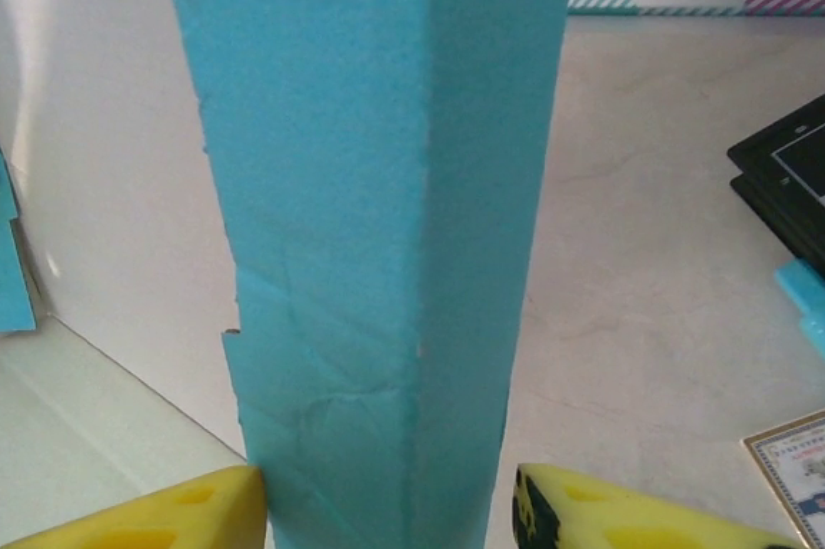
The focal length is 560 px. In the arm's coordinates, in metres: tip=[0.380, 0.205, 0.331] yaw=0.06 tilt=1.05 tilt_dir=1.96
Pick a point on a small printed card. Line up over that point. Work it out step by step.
Small printed card: pixel (799, 455)
Going straight down, the gripper lands at: (387, 494)
Gap right in the image ≈ 0.090 m
Gap up in the image ≈ 0.049 m
Image right, in the arm's axes = (cos(yaw), sin(yaw)) = (cos(0.06), sin(0.06)) = (0.998, 0.060)
Image up, in the arm's axes = (-sin(yaw), cos(yaw)) = (-0.060, 0.998)
Move = gap right × image right + gap up × image up = 0.090 × (0.998, 0.060) + 0.049 × (-0.060, 0.998) = (0.087, 0.054) m
Target = tip + move = (0.380, 0.205) + (0.087, 0.054) = (0.467, 0.259) m
Distance to move = √(0.087² + 0.054²) = 0.102 m
Lined up to begin with (within 0.02 m)? 0.102 ≥ 0.02, so no
